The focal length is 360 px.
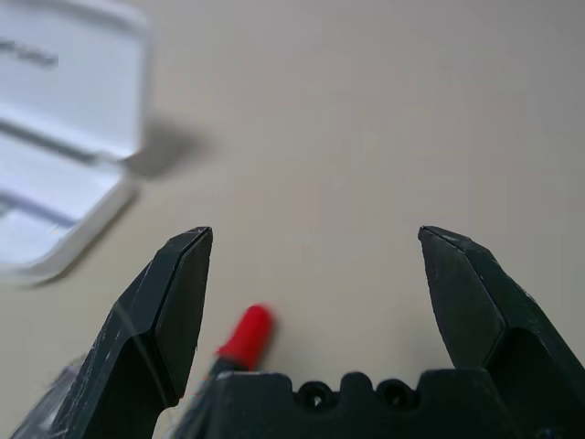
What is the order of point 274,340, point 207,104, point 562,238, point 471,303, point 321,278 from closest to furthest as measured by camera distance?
point 471,303
point 274,340
point 321,278
point 562,238
point 207,104

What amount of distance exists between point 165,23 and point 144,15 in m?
0.031

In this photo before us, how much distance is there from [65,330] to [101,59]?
15.6 cm

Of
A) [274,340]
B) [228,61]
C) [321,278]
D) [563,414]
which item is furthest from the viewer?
[228,61]

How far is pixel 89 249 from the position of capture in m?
0.207

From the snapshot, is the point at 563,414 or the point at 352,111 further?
the point at 352,111

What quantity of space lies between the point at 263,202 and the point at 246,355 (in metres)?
0.103

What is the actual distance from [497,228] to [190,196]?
0.212m

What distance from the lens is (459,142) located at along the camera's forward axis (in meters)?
0.310

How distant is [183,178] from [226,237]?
0.194 ft

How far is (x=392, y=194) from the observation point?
26.0cm

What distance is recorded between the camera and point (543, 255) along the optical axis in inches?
9.36

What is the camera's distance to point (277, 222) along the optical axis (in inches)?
9.14

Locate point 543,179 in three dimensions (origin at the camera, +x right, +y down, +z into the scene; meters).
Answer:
(0.208, -0.032, 0.290)

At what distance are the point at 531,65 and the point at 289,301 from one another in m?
0.442

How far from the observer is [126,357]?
7.1 cm

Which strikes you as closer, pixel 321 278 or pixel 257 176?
pixel 321 278

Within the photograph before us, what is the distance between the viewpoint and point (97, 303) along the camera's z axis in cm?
18.6

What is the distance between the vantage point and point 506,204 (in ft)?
0.873

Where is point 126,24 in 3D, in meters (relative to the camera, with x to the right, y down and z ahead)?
(-0.091, -0.110, 0.202)

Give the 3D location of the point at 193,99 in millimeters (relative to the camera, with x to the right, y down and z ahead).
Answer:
(-80, -102, 308)

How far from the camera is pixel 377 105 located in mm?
333
